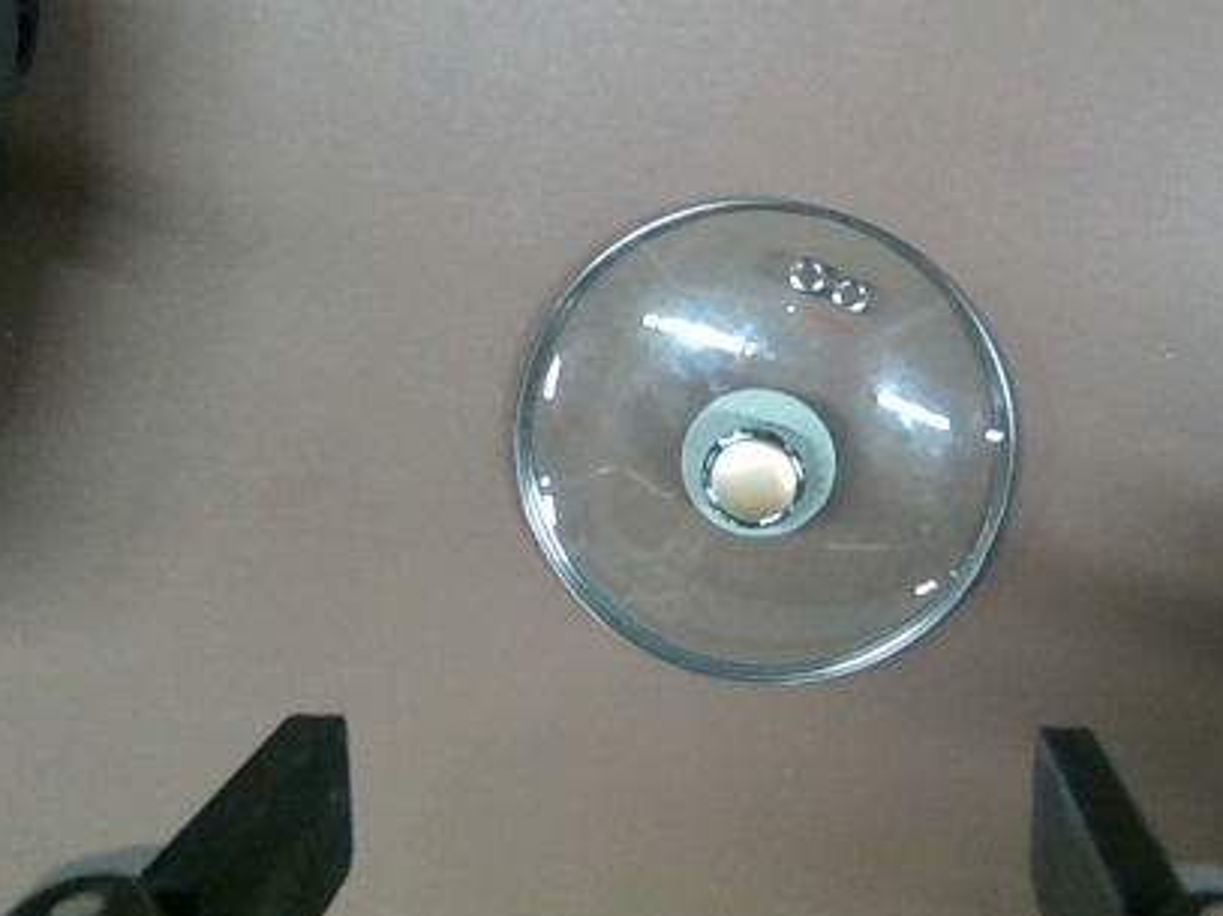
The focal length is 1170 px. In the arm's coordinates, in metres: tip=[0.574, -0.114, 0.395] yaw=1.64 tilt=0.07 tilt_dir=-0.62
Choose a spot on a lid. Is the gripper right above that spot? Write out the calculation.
Lid: at (767, 427)
Where the gripper would land: (785, 358)
Offset right in the image ≈ -0.008 m
Offset up in the image ≈ -0.027 m
Image right, in the arm's axes = (cos(yaw), sin(yaw)) = (cos(1.64), sin(1.64)) = (-0.069, 0.998)
Image up, in the arm's axes = (-sin(yaw), cos(yaw)) = (-0.998, -0.069)
Move = offset right × image right + offset up × image up = -0.008 × (-0.069, 0.998) + (-0.027) × (-0.998, -0.069) = (0.027, -0.006) m
Goal = tip + move = (0.574, -0.114) + (0.027, -0.006) = (0.601, -0.120) m
Distance to move = √(0.027² + (-0.006)²) = 0.028 m
Lined up (within 0.02 m)? 0.028 ≥ 0.02, so no
